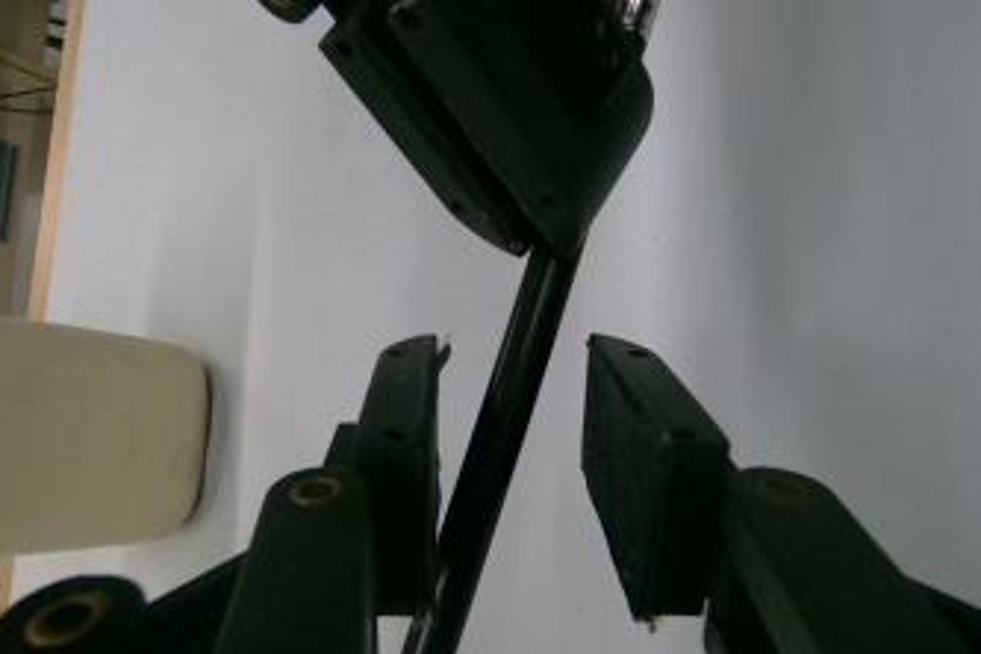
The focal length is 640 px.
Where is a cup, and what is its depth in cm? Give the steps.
Position in the image: (16, 425)
Opposite edges: (16, 319), (16, 552)
Size in pixels = 552 - 319 = 233 px
True size: about 7.9 cm
Distance from the camera = focal length * true size / size in pixels = 640 * 7.9 / 233 = 21.7 cm
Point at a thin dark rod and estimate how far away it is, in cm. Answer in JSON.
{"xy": [475, 508], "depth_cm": 7.7}
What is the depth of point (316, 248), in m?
0.242
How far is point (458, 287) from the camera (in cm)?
19.7
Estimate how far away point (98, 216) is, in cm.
37.2
